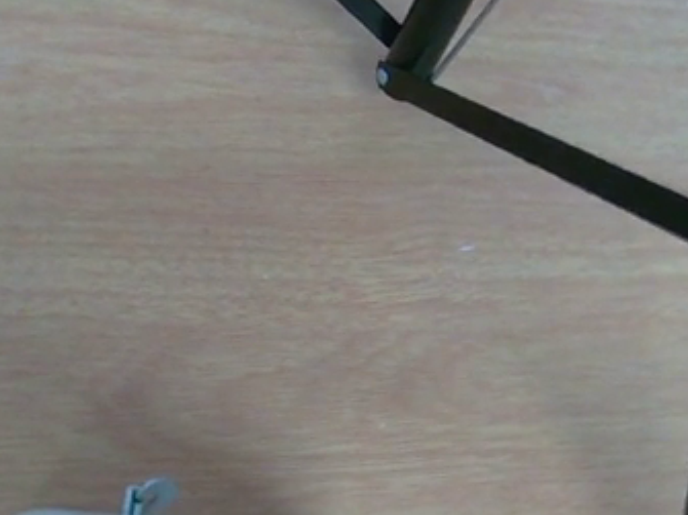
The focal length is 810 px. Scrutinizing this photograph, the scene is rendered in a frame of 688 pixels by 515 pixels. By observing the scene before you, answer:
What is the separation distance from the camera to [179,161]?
1.014ft

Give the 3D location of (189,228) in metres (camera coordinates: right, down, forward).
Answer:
(-0.058, -0.011, 0.298)

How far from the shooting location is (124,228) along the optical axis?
291 millimetres

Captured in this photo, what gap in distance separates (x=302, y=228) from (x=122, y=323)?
7.9 cm

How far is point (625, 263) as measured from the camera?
1.119 feet

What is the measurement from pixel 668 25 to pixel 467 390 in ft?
0.71

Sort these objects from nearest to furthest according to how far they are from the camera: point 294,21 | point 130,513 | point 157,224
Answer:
1. point 130,513
2. point 157,224
3. point 294,21

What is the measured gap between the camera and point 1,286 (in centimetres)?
27.0

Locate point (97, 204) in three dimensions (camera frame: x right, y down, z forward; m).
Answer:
(-0.092, -0.020, 0.293)

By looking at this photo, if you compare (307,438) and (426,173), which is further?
(426,173)

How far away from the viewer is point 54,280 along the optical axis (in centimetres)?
27.6

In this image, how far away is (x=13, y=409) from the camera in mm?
253

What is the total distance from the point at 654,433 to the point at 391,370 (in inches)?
4.04

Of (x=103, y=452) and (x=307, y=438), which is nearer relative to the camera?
(x=103, y=452)

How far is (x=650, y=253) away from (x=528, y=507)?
12.3 centimetres

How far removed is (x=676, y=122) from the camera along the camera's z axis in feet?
1.25

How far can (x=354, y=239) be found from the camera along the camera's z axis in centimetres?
31.4

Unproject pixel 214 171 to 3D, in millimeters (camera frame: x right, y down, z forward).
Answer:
(-50, -33, 311)

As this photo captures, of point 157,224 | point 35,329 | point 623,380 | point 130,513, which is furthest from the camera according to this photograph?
point 623,380

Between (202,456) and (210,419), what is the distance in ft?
0.04

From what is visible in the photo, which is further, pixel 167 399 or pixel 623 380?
pixel 623 380

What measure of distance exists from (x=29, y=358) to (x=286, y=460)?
0.311ft

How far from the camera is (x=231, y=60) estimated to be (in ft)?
1.10
